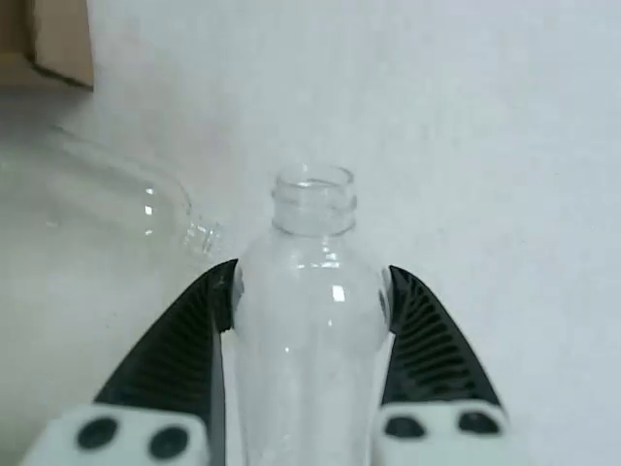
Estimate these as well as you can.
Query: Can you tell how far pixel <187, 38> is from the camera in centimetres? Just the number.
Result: 19.3
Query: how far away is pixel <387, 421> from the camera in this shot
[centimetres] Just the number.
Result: 7.8
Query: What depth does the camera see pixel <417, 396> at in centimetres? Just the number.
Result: 8.7
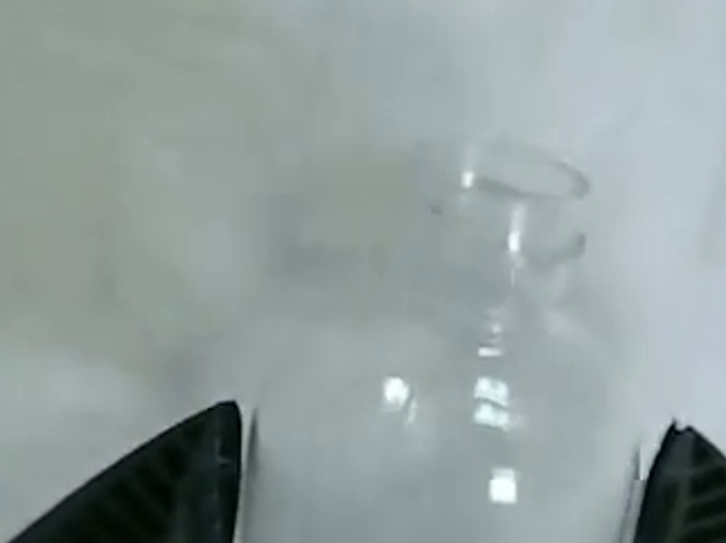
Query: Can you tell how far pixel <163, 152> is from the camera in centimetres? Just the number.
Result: 14.0
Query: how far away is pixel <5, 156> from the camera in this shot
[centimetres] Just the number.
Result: 13.8
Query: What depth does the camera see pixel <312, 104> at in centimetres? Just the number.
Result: 13.9
